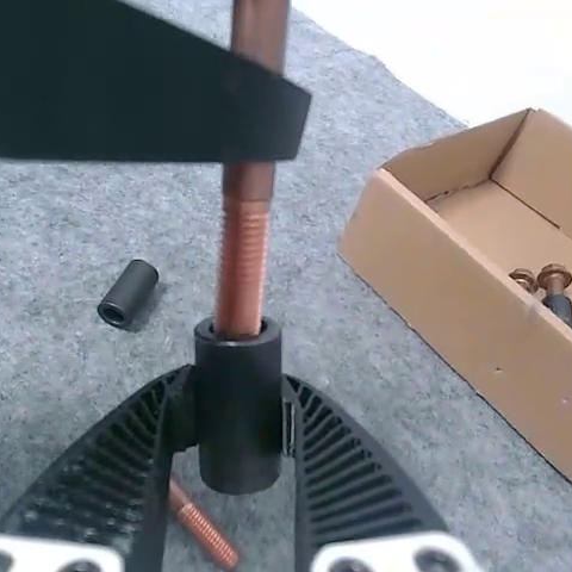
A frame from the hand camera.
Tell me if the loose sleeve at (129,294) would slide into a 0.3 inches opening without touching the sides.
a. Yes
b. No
b

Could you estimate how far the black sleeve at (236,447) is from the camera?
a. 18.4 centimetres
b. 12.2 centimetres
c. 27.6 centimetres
b

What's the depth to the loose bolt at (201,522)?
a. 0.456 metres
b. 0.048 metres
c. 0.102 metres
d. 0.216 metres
d

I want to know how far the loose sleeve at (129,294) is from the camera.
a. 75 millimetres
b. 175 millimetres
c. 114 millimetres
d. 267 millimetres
d

